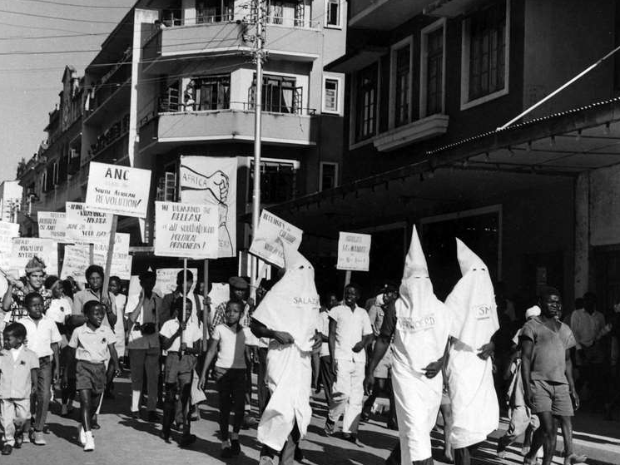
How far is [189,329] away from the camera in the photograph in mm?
11904

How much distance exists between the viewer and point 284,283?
9385 mm

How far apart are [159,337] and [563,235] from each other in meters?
7.58

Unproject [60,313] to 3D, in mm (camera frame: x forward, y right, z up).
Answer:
(13935, -3483, -1126)

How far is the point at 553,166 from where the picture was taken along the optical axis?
15.6 m

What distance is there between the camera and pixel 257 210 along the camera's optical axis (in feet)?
89.3

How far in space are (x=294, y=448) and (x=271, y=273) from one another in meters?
22.8

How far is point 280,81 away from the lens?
36751 mm

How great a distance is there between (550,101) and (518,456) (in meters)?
8.44

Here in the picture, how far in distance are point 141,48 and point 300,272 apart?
3270cm

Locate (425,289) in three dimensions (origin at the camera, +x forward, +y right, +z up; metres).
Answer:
(8.79, 1.02, -0.51)

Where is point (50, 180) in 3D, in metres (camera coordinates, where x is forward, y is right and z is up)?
(63.91, -16.63, 3.36)

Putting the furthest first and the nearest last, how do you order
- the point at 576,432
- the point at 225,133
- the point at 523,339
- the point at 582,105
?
the point at 225,133, the point at 582,105, the point at 576,432, the point at 523,339

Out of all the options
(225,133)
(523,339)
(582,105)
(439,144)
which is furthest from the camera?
(225,133)

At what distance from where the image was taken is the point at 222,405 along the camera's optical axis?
1016 centimetres

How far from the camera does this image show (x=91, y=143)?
5241cm

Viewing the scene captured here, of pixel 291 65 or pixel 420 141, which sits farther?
pixel 291 65

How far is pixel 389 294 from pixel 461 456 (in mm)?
5326

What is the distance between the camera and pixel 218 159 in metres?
35.7

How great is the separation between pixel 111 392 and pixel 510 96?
29.0 feet

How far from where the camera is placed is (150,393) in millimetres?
12933

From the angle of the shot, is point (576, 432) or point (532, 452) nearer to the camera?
point (532, 452)

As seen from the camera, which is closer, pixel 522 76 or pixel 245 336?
pixel 245 336
